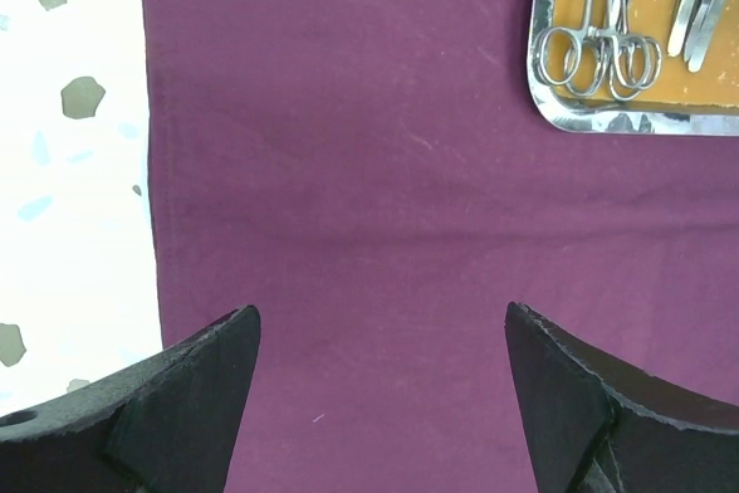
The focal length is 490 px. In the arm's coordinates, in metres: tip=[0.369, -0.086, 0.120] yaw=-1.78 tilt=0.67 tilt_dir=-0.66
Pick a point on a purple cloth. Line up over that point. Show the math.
Purple cloth: at (361, 176)
Going straight down, the gripper lands at: (324, 228)
Error right in the image: about 0.019 m
Error up in the image: about 0.026 m
Image right, in the arm's axes = (cos(yaw), sin(yaw)) = (cos(-1.78), sin(-1.78)) = (-0.208, -0.978)
Image up, in the arm's axes = (-sin(yaw), cos(yaw)) = (0.978, -0.208)
Move = error right * image right + error up * image up = 0.019 * (-0.208, -0.978) + 0.026 * (0.978, -0.208) = (0.021, -0.024) m
Goal = tip + move = (0.369, -0.086) + (0.021, -0.024) = (0.390, -0.110) m
Length of the move = sqrt(0.021^2 + (-0.024)^2) = 0.032 m
Lined up before moving (within 0.02 m)? 0.032 >= 0.02, so no
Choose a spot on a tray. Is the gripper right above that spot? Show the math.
Tray: at (655, 116)
Going straight down, the gripper lands at: (324, 228)
Error right in the image: about 0.187 m
Error up in the image: about 0.054 m
Image right, in the arm's axes = (cos(yaw), sin(yaw)) = (cos(-1.78), sin(-1.78)) = (-0.208, -0.978)
Image up, in the arm's axes = (-sin(yaw), cos(yaw)) = (0.978, -0.208)
Move = error right * image right + error up * image up = 0.187 * (-0.208, -0.978) + 0.054 * (0.978, -0.208) = (0.014, -0.194) m
Goal = tip + move = (0.369, -0.086) + (0.014, -0.194) = (0.383, -0.280) m
Length of the move = sqrt(0.014^2 + (-0.194)^2) = 0.195 m
Lined up (within 0.02 m)? 0.195 >= 0.02, so no
